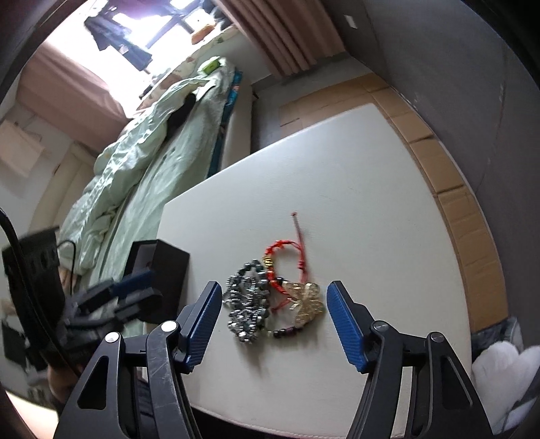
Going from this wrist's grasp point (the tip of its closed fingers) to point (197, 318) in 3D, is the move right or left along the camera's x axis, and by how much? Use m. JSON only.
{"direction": "left", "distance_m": 0.034}

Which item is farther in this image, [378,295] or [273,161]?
[273,161]

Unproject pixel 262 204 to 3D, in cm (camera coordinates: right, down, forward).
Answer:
(-1.2, -3.5, 25.3)

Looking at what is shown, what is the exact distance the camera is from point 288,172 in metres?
0.251

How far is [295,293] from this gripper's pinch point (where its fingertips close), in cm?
5.0

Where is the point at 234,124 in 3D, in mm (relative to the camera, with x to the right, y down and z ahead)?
(-178, -496, 855)

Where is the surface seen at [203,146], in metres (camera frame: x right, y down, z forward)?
(-0.222, -0.273, 0.597)

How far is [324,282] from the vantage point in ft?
0.571

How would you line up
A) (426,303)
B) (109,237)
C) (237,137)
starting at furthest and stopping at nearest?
(237,137) → (109,237) → (426,303)

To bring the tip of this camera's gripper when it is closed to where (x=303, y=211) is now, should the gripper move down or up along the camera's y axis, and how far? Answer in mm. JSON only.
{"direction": "up", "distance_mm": 58}

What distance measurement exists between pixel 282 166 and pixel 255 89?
1.596 m

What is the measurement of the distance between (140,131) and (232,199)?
1.150 metres

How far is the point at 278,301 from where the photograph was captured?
190 millimetres

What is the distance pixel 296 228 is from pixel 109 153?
5.220 feet

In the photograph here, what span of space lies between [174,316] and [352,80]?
1.384 metres

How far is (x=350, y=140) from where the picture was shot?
216mm

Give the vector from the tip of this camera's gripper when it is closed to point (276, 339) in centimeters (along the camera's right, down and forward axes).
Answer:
(0.2, 6.3, 4.5)

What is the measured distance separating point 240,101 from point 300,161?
40.83 inches

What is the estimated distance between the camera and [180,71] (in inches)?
46.49

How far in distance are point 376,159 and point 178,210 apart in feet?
1.114

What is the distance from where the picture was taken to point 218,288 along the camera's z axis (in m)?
0.108

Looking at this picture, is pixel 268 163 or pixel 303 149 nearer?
pixel 303 149

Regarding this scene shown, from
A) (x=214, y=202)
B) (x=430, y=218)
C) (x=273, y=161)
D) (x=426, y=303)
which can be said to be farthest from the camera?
(x=214, y=202)

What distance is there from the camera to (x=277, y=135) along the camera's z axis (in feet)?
3.451

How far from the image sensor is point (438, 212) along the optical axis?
0.134 meters

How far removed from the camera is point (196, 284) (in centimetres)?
26.1
